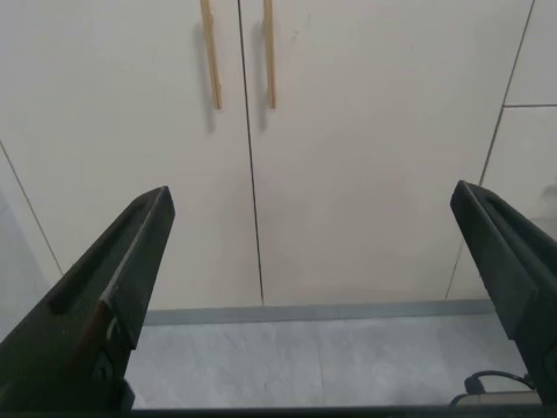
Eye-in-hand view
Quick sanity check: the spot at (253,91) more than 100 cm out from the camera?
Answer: No
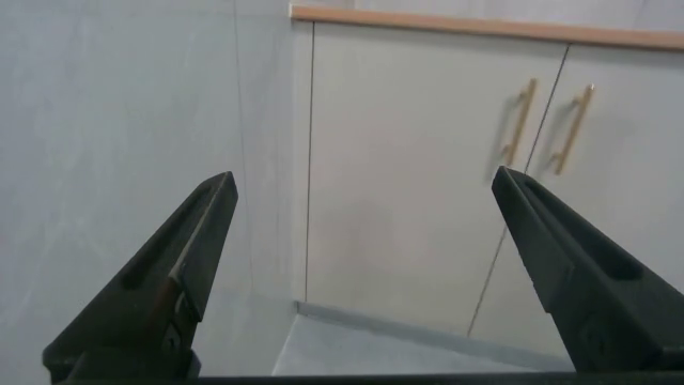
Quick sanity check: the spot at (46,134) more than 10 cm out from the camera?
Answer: Yes
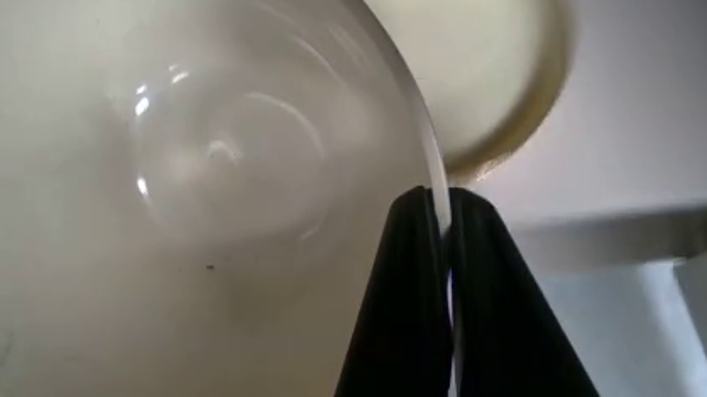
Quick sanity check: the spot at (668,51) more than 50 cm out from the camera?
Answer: No
